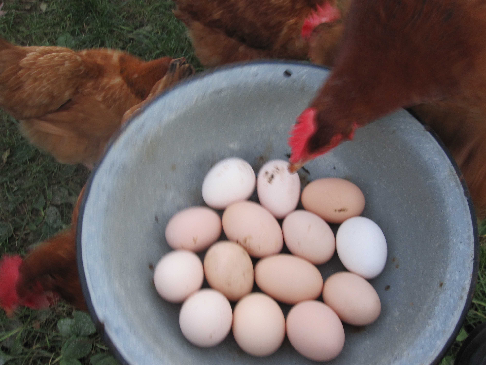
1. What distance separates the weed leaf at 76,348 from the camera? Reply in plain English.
The camera is separated from the weed leaf at 76,348 by 60.8cm.
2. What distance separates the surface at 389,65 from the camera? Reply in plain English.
The camera is separated from the surface at 389,65 by 40.3cm.
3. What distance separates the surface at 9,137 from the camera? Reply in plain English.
The camera is separated from the surface at 9,137 by 75.6cm.
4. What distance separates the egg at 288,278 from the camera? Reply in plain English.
The camera is separated from the egg at 288,278 by 45.5cm.
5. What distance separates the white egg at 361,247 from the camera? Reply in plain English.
The camera is separated from the white egg at 361,247 by 46.4cm.
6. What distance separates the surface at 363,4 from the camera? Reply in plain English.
The camera is separated from the surface at 363,4 by 40.9cm.
